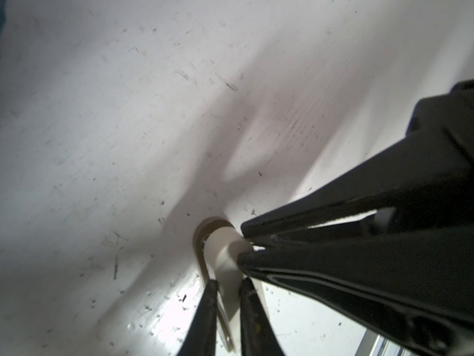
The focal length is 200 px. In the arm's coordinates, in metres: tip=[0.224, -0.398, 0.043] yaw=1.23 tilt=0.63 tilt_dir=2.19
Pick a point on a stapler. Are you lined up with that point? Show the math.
Stapler: pixel (222, 250)
Where the gripper would land if lowered vertically: (226, 289)
Error right in the image ≈ -0.002 m
Error up in the image ≈ 0.018 m
Image right, in the arm's axes = (cos(yaw), sin(yaw)) = (cos(1.23), sin(1.23)) = (0.334, 0.942)
Image up, in the arm's axes = (-sin(yaw), cos(yaw)) = (-0.942, 0.334)
Move = error right · image right + error up · image up = -0.002 · (0.334, 0.942) + 0.018 · (-0.942, 0.334) = (-0.018, 0.004) m
New position = tip + move = (0.224, -0.398) + (-0.018, 0.004) = (0.206, -0.394) m
Distance to move = √((-0.018)² + 0.004²) = 0.018 m
Lined up (within 0.02 m)? 0.018 < 0.02, so yes
